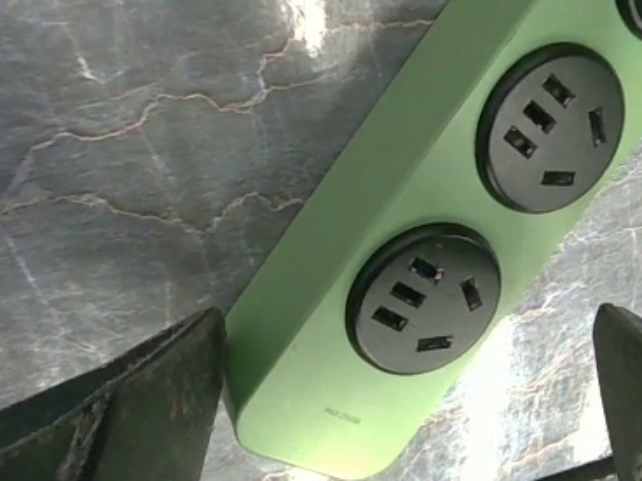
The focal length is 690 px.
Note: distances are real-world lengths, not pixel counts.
Distance (point (412, 319), point (379, 345)): 0.9 cm.
camera distance point (424, 443) minus point (452, 311): 6.6 cm.
depth reading for point (379, 345): 14.2 cm.
spatial distance point (424, 443) to point (522, 229): 9.2 cm.
depth reading for point (395, 108): 14.5 cm.
point (522, 229) range from camera: 14.6 cm.
